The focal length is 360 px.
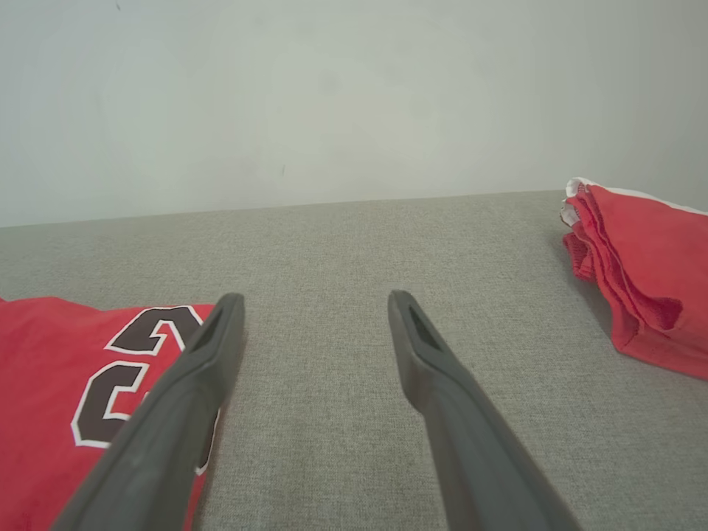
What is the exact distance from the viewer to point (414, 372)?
8.6 centimetres

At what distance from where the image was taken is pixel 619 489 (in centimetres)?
16.1

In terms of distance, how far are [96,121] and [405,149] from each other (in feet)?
1.543

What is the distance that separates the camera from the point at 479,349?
0.744 ft

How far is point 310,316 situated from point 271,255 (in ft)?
0.316

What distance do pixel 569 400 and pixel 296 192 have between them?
1.611ft

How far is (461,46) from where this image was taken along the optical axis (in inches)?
19.59

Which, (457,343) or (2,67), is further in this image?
(2,67)

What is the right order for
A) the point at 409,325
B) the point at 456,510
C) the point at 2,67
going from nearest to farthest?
1. the point at 456,510
2. the point at 409,325
3. the point at 2,67

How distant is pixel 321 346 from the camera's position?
23.2 centimetres

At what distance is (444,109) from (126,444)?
565 mm

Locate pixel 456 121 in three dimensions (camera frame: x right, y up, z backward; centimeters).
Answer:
(14.6, 20.5, -54.4)

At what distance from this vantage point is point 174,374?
0.238 feet

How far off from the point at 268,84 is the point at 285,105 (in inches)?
1.38

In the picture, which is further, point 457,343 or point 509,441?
point 457,343

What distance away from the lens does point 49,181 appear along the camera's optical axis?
57.7cm

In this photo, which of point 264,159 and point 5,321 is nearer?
point 5,321

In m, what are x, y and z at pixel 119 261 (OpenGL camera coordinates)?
(-0.226, 0.004, -0.332)

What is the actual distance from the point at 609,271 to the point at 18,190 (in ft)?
2.730

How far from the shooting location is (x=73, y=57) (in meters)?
0.490

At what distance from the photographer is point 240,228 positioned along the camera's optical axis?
1.262 feet

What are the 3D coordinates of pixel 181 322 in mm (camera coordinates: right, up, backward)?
(-102, -33, -204)

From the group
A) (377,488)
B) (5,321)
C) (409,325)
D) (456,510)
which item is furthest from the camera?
(5,321)
